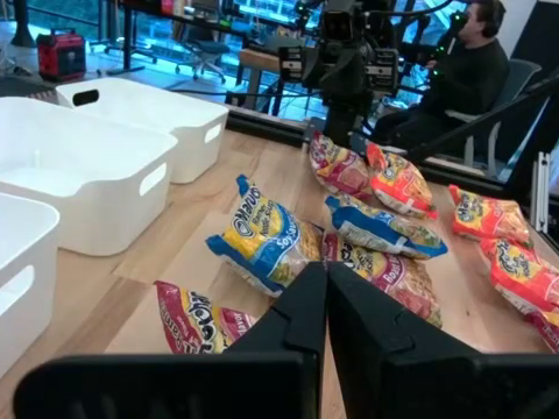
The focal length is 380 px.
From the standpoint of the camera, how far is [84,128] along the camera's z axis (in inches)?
16.82

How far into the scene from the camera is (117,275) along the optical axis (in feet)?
1.08

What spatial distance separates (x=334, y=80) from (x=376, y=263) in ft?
0.96

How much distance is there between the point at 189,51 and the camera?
150.57 inches

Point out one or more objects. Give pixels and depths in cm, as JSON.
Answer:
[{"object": "table", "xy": [298, 320], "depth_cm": 7.0}]

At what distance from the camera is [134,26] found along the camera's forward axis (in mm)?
3810

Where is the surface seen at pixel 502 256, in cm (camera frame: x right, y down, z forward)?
(25.6, 5.4, 42.2)

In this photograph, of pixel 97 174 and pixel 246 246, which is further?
pixel 97 174

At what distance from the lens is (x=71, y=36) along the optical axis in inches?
136.44

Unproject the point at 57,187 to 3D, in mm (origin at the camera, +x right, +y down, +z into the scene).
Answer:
(-245, -24, 421)

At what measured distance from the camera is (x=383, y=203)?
569 millimetres

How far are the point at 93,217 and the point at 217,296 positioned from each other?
0.411ft

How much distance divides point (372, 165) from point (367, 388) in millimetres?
574

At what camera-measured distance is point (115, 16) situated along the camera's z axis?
12.610 ft

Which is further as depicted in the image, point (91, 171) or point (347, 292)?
point (91, 171)

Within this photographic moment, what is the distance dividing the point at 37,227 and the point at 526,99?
791 millimetres

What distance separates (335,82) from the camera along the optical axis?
532 millimetres

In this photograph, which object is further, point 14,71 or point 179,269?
point 14,71
